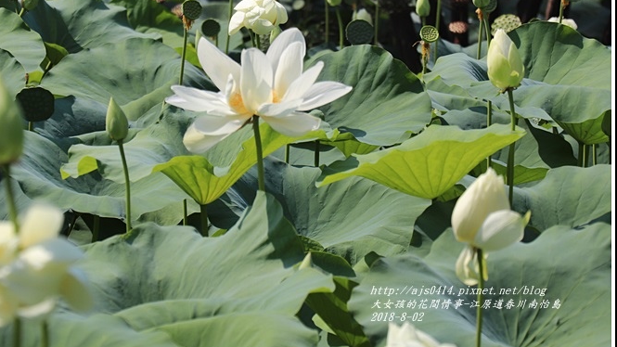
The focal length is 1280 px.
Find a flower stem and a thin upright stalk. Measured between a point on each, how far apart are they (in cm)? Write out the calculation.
Flower stem: pixel (511, 147), depth: about 174.7 cm
Thin upright stalk: pixel (480, 302), depth: about 137.5 cm
Offset in the image plane: about 19.4 cm
Depth offset = 174.7 - 137.5 = 37.2 cm
Distance = sqrt(offset in the image plane^2 + depth offset^2) = sqrt(19.4^2 + 37.2^2) = 42.0 cm
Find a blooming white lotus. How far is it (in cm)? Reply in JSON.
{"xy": [255, 91], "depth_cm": 152.6}
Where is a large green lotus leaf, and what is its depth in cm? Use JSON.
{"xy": [508, 280], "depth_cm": 157.6}
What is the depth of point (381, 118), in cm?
210.7
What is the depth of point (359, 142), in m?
2.024
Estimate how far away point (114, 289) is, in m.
1.518
